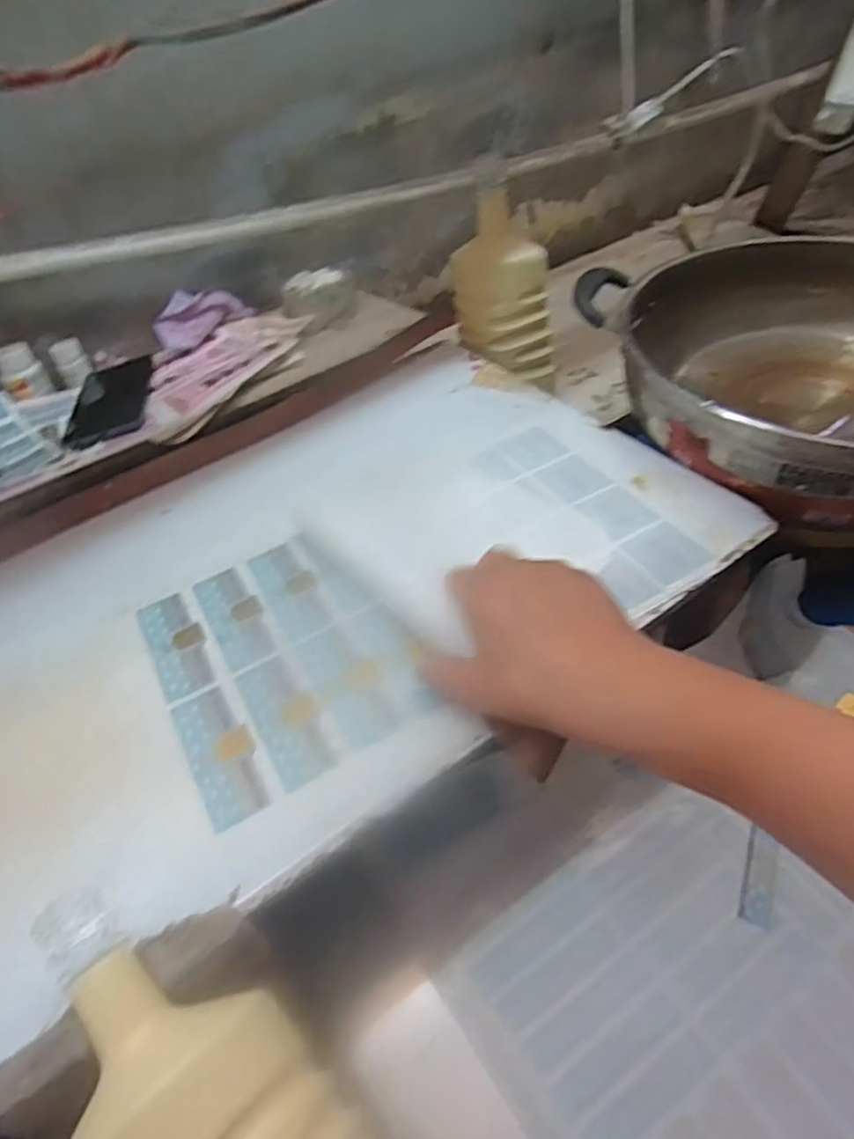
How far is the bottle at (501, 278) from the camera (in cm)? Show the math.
Edge pixels: (494, 161), (507, 372)
True span ≈ 20.9 cm
Span in the image = √((507 − 494)² + (372 − 161)²) = 211 px
Focal length ≈ 700 px
Depth = focal length × true span / span in the image = 700 × 20.9 / 211 = 69.3 cm
